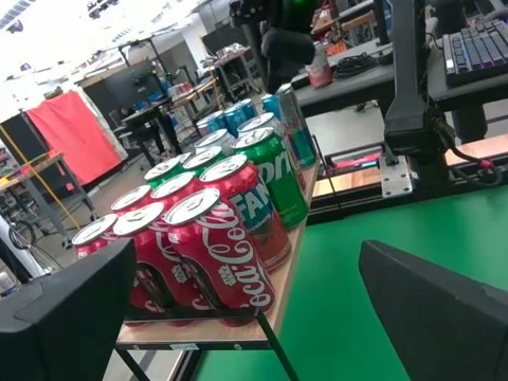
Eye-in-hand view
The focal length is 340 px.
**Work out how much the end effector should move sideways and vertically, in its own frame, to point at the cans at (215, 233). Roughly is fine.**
0.01 m left, 0.07 m down

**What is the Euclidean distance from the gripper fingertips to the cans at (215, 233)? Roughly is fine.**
0.17 m

